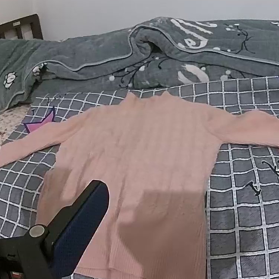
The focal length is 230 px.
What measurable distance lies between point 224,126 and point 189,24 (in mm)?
469

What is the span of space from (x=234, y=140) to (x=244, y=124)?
0.05 metres

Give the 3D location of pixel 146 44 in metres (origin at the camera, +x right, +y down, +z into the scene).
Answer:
(0.012, -0.302, 0.697)

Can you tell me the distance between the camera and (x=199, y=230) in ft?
1.01

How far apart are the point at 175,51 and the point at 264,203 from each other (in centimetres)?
53.5

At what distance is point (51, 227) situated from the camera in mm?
82

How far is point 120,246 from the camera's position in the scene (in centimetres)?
32.2

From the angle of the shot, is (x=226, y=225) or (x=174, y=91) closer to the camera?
(x=226, y=225)

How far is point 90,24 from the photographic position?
3.695 feet

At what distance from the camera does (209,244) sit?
292mm

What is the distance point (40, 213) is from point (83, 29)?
3.493ft

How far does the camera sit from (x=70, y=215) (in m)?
0.09

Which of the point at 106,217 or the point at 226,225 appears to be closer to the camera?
the point at 226,225

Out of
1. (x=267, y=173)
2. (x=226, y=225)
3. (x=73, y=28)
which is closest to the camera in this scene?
(x=226, y=225)

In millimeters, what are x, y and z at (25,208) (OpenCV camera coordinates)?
(-247, 144, 424)

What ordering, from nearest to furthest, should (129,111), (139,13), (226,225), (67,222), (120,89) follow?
(67,222)
(226,225)
(129,111)
(120,89)
(139,13)

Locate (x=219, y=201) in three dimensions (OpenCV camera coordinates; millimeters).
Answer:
(121, 100, 336)

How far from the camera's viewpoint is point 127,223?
0.34 meters

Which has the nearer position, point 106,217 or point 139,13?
point 106,217

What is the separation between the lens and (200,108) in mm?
579

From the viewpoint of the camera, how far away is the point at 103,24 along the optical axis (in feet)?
3.61

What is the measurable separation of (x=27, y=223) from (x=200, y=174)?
356 millimetres

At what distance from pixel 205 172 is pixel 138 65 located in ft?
1.50
